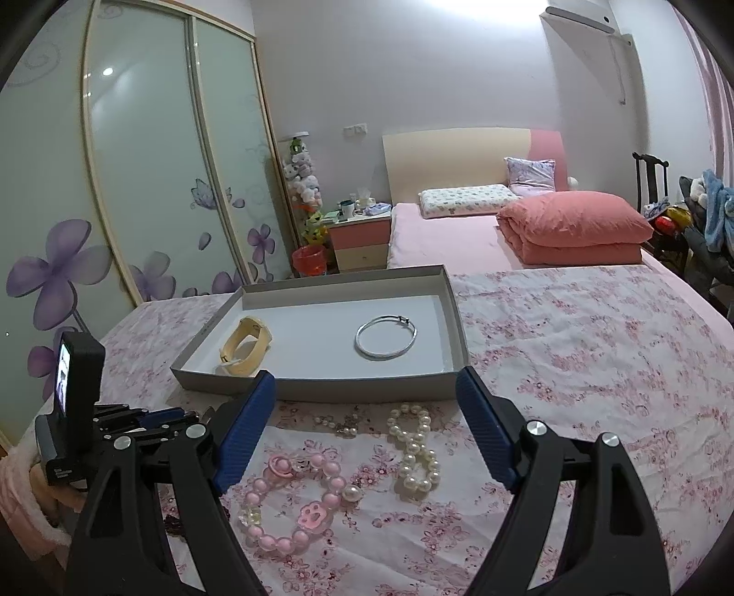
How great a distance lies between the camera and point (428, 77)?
62.81 inches

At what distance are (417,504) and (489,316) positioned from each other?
0.231 meters

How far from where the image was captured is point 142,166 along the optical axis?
848 millimetres

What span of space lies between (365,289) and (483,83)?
2155 millimetres

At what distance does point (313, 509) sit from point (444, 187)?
2130 millimetres

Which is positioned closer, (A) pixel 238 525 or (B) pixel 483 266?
(A) pixel 238 525

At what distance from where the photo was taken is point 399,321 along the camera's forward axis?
13.26 inches

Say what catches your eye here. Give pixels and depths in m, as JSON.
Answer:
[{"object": "pink beads", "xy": [293, 500], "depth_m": 0.163}]

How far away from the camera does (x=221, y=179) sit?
1.375 metres

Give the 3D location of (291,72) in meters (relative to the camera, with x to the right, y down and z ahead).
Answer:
(-0.597, -1.800, 1.672)

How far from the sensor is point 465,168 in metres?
1.850

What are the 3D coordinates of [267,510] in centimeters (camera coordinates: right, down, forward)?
(-7.3, 15.7, 15.6)

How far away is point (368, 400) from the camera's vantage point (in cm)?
23.4

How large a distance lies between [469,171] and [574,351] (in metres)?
1.980

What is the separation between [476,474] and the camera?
0.521 ft

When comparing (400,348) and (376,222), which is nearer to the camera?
(400,348)

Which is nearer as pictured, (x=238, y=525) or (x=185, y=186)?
(x=238, y=525)

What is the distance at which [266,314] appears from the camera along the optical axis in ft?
1.337
